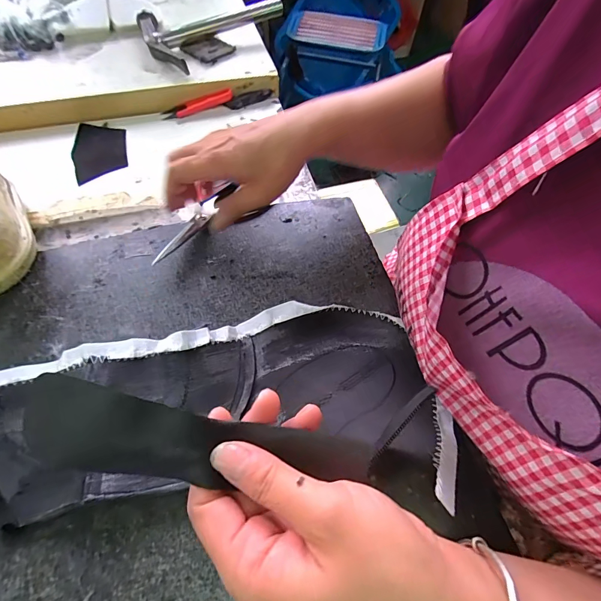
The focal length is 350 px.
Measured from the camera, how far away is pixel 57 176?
1.458 ft

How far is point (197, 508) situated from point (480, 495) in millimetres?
240

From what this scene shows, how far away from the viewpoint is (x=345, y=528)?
0.467ft

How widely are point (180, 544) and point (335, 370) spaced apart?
170mm

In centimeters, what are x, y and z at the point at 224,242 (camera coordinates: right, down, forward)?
(-8.2, -6.3, 38.0)

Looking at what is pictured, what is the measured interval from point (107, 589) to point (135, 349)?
6.39 inches

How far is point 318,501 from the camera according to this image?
0.15 m

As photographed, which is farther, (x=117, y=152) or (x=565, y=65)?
(x=117, y=152)

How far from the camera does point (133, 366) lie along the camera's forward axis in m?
0.29

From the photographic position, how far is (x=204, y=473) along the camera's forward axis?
0.560 feet

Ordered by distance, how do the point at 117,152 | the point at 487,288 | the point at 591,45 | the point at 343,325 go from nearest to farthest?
1. the point at 591,45
2. the point at 487,288
3. the point at 343,325
4. the point at 117,152

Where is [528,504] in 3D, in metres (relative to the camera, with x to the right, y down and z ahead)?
(0.149, 0.134, 0.231)

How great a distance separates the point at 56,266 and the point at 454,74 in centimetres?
41.5

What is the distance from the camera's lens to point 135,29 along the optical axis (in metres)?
0.55

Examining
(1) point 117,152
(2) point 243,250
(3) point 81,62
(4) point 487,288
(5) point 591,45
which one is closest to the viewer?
(5) point 591,45

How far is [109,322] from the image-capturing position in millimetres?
328

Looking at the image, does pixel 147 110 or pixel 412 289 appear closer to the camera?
pixel 412 289

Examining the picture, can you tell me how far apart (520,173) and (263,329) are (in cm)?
22.5

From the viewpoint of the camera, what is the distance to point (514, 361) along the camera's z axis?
0.677 feet

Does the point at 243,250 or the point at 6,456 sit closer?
the point at 6,456

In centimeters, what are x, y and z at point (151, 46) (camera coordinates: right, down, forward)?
(-21.7, -36.9, 51.2)

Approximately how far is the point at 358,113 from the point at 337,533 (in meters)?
0.32

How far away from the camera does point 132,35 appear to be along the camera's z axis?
1.839ft
